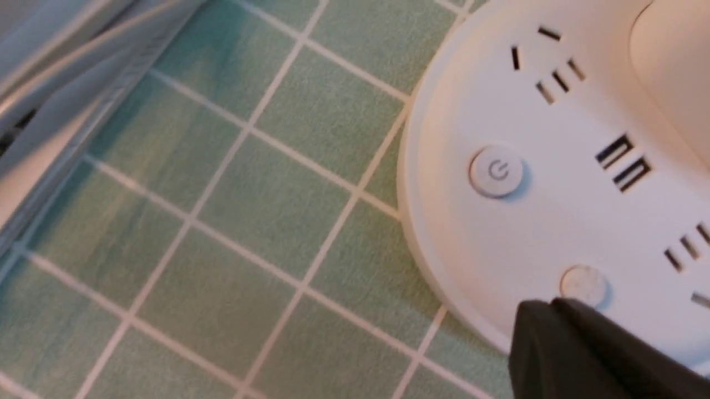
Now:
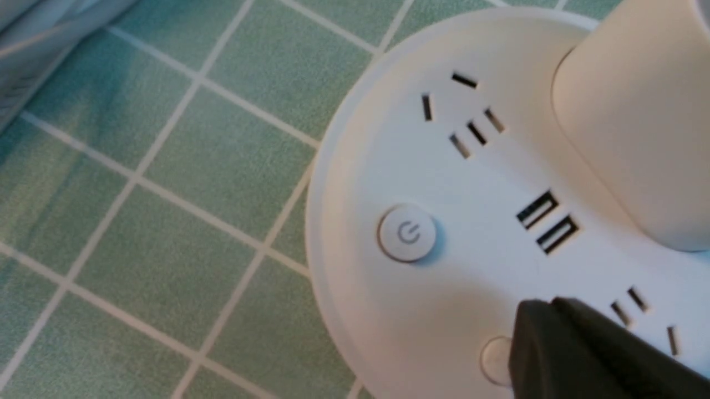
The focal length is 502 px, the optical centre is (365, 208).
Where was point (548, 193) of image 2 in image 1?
[624, 136]
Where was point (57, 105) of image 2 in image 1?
[180, 64]
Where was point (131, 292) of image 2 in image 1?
[245, 227]
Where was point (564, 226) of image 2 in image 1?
[638, 167]
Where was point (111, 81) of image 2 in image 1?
[225, 43]
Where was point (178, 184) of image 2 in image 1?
[284, 133]
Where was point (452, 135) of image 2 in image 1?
[538, 83]
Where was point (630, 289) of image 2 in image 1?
[698, 225]
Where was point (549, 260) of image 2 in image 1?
[624, 198]
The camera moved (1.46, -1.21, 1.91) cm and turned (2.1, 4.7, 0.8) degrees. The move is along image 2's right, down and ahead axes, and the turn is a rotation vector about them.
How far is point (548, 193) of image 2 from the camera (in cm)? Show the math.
In image 1: (624, 136)
Lens distortion: small
With the camera's turn undone = (624, 136) rotated by (-2.1, -4.7, -0.8) degrees = (572, 154)
Disparity in y = 154 - 193 = -39 px
Pixels from centre = 154 - 208 = -54 px
Depth = (focal length · move down - pixels from centre · move ahead) / disparity = (502 · (-1.21) - (-54) · 1.91) / (-39) = (-607.42 - (-103.14)) / (-39) = -504.28 / (-39) = 12.9 cm
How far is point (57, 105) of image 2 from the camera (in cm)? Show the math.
In image 1: (180, 64)
Lens distortion: small
With the camera's turn undone = (180, 64) rotated by (-2.1, -4.7, -0.8) degrees = (132, 82)
Disparity in x = 132 - 57 = 75 px
Pixels from centre = 132 - 365 = -233 px
Depth = (focal length · move right - pixels from centre · move ahead) / disparity = (502 · 1.46 - (-233) · 1.91) / 75 = (732.92 - (-445.03)) / 75 = 1177.95 / 75 = 15.7 cm
